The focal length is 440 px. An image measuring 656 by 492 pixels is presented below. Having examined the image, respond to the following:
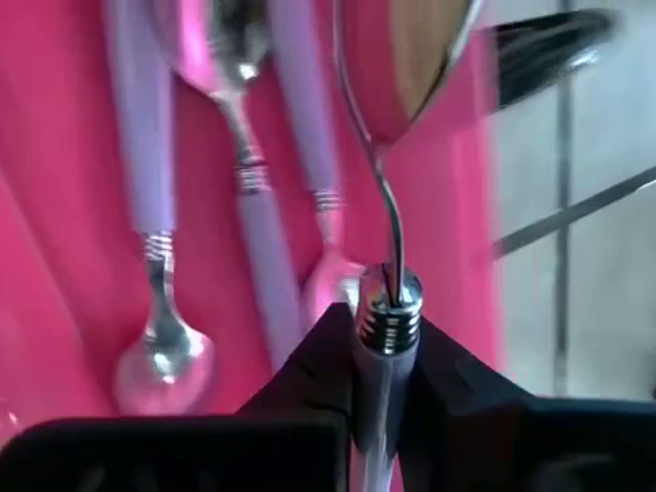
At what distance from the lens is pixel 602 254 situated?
2.013 meters

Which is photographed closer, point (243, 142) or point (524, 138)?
point (243, 142)

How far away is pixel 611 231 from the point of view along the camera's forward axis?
78.82 inches

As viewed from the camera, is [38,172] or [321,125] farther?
[321,125]

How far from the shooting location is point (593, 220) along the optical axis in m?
1.916

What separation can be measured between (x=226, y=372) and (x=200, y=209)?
6.2cm

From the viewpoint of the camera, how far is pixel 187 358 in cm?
15.1

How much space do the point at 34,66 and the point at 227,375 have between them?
0.382 ft

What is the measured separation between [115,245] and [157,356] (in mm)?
39

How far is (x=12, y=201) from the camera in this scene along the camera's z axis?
126 mm

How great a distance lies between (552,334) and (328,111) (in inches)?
84.20

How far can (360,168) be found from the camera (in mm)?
166

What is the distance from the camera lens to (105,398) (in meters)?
0.151

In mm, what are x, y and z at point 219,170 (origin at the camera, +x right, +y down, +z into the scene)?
(-36, -25, 148)

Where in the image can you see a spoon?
(416, 69)

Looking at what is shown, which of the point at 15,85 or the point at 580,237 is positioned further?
the point at 580,237

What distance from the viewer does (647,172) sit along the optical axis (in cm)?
202.6

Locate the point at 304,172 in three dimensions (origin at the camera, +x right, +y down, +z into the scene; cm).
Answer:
(-0.9, -2.6, 15.9)
